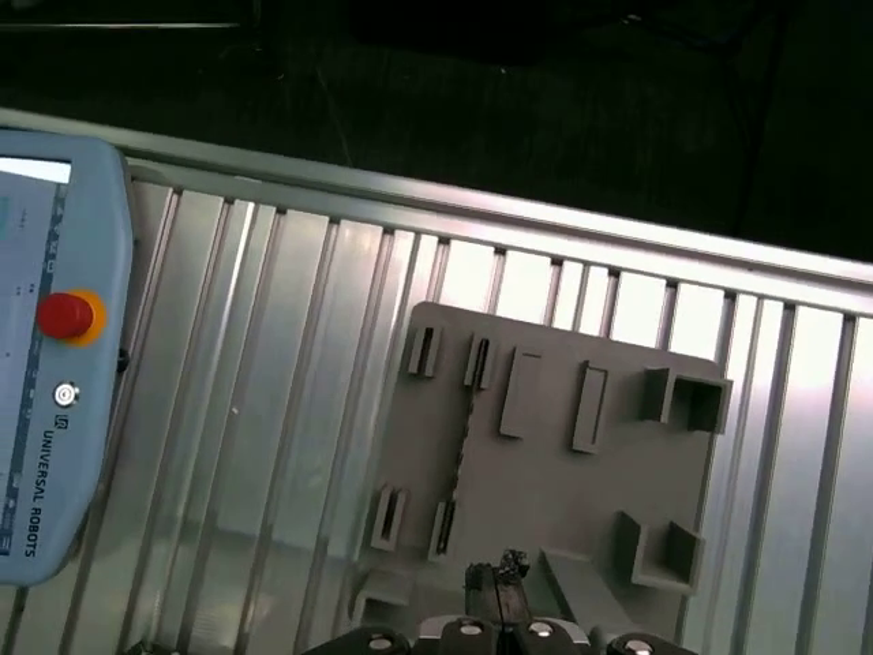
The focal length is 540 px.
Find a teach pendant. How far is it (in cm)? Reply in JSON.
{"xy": [55, 355], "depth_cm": 34.5}
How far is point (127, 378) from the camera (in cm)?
37.8
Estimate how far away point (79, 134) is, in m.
0.392
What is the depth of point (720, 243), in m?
0.366
